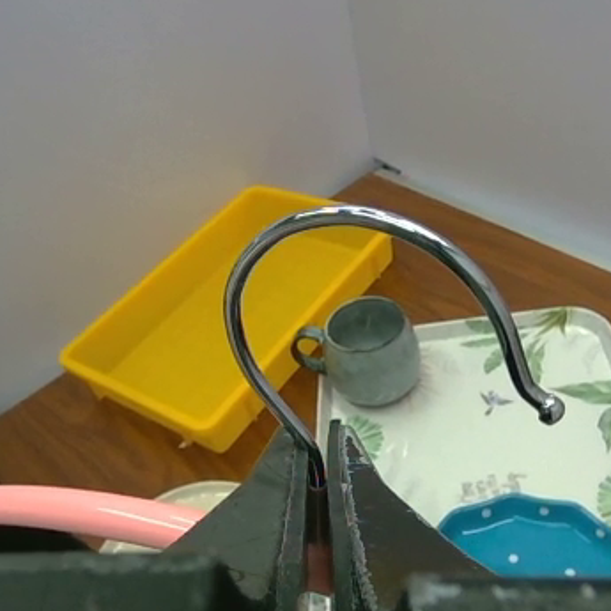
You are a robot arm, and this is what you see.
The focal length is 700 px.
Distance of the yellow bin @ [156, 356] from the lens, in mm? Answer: 849
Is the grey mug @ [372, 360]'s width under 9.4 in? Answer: Yep.
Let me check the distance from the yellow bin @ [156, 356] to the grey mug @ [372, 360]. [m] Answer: 0.314
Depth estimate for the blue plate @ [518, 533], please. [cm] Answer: 57.4
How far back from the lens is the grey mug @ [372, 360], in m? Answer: 0.659
